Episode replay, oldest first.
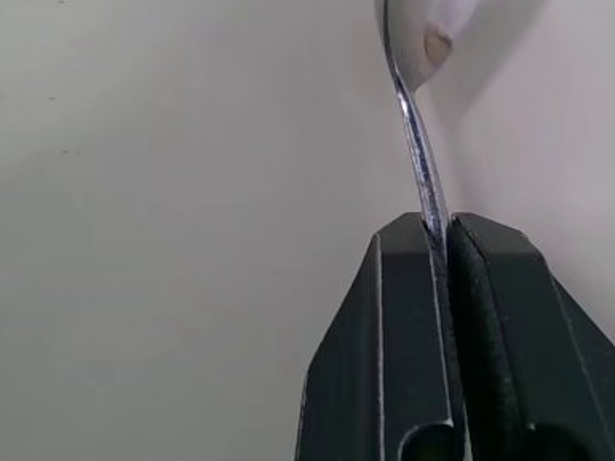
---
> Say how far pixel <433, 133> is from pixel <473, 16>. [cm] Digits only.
3
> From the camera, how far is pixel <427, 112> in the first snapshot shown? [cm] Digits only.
11
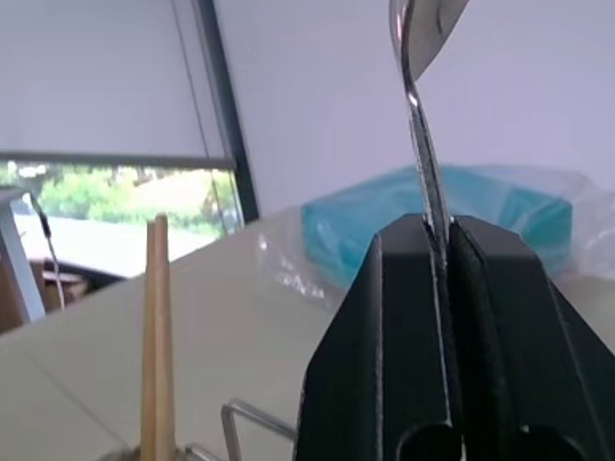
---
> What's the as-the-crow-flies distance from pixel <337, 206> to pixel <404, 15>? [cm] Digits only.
50
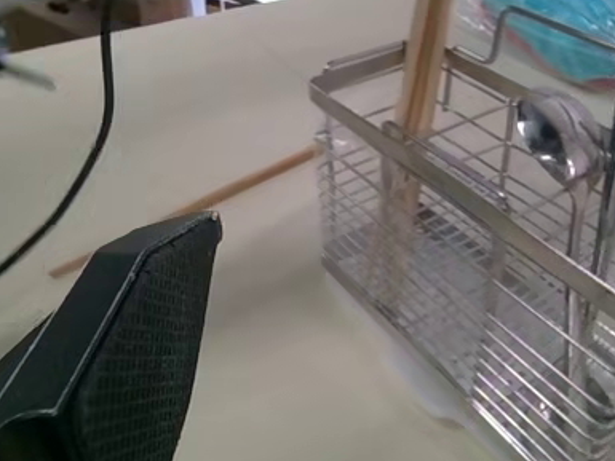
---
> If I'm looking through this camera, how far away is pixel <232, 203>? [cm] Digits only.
46
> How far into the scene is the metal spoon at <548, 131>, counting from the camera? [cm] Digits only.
25
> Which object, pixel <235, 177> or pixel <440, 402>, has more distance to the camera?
pixel <235, 177>
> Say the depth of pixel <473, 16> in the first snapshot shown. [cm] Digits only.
12
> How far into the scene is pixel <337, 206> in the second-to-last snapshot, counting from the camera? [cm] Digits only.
59
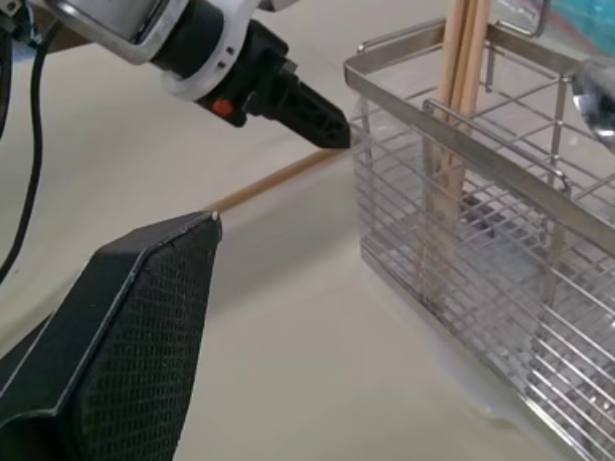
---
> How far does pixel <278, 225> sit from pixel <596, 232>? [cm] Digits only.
25
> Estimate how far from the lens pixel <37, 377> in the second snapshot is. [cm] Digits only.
57
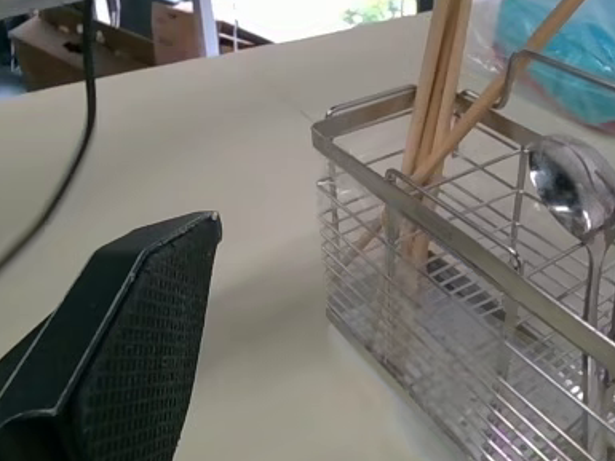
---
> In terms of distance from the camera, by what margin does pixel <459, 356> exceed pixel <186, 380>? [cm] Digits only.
19
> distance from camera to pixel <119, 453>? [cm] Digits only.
7
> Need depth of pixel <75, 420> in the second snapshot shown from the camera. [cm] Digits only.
49
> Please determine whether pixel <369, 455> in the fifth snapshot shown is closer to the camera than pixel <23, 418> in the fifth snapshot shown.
no
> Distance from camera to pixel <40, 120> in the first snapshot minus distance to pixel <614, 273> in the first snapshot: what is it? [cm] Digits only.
2
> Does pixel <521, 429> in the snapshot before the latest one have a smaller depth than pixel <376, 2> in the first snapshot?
no
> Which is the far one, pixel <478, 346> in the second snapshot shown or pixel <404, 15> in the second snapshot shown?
pixel <404, 15> in the second snapshot shown
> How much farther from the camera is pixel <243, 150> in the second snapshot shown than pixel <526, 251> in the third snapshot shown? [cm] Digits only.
109
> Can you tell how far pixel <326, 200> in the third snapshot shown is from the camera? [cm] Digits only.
35
